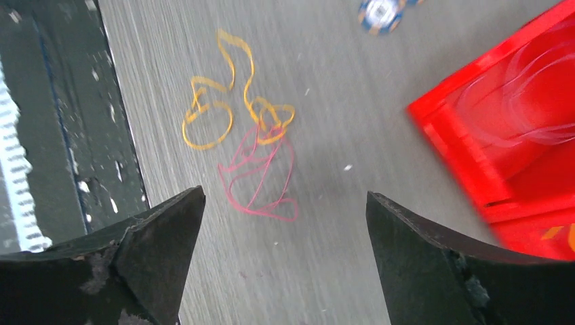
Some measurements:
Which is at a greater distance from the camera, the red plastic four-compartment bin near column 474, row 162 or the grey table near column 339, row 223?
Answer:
grey table
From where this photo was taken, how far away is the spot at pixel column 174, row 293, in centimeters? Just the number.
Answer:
11.6
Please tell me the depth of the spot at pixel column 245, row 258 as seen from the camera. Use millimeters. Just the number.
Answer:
274
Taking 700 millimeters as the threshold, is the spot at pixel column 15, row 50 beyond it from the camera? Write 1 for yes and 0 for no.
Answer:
0
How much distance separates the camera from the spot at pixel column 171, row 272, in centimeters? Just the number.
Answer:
11.1
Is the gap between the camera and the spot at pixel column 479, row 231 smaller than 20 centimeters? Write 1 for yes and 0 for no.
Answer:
0
